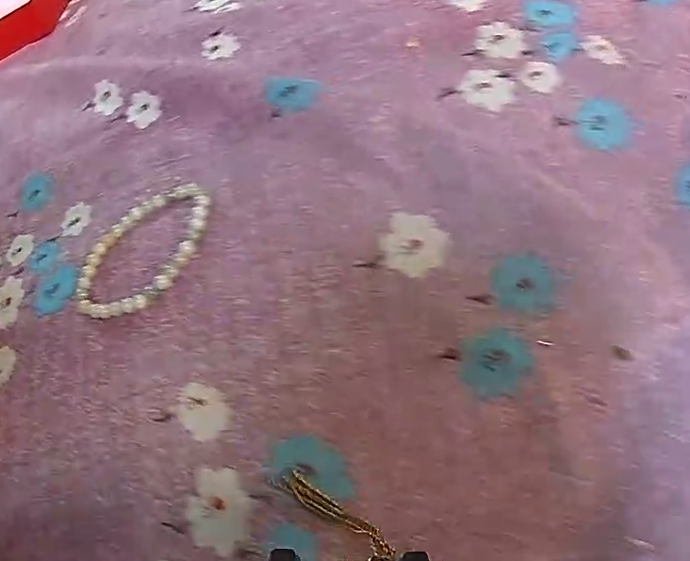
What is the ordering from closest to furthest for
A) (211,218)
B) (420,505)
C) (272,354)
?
(420,505) < (272,354) < (211,218)

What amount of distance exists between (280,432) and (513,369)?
7.5 cm

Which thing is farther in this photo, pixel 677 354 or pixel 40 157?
pixel 40 157

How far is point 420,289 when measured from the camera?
19.0 centimetres

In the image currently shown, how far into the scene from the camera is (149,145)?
0.269 meters

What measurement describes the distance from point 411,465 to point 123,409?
4.16 inches

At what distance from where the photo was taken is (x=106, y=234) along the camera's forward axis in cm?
24.3

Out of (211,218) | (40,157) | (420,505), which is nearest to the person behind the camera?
(420,505)

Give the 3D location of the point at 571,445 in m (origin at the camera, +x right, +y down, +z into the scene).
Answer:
(0.066, 0.045, 0.153)

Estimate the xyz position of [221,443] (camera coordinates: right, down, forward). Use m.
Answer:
(-0.040, 0.052, 0.178)

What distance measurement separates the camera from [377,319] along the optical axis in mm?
188

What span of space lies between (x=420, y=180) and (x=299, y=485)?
118 mm

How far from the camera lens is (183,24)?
12.77 inches

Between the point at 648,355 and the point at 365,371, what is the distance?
89 mm

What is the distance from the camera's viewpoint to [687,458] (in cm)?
14.1

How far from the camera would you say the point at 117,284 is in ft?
0.741

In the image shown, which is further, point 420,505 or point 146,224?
point 146,224

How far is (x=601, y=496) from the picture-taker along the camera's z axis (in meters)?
0.143

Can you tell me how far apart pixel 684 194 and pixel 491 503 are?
0.438ft

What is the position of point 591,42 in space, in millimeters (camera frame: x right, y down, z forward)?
(111, -116, 237)

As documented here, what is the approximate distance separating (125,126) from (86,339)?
0.408 ft

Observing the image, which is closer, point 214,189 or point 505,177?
point 505,177

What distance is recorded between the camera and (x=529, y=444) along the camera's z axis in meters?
0.156
